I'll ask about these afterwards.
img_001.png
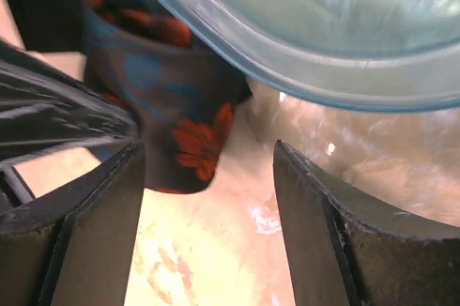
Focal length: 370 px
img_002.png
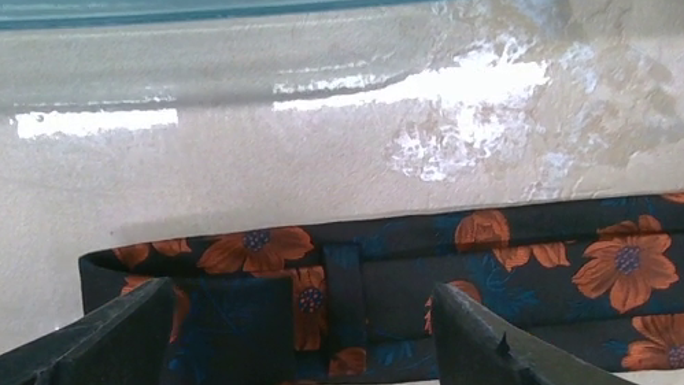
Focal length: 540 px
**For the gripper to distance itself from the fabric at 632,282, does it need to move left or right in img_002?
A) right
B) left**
B)

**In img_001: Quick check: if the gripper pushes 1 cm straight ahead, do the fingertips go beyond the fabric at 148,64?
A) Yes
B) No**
B)

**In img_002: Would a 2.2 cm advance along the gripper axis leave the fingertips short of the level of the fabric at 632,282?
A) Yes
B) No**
A)

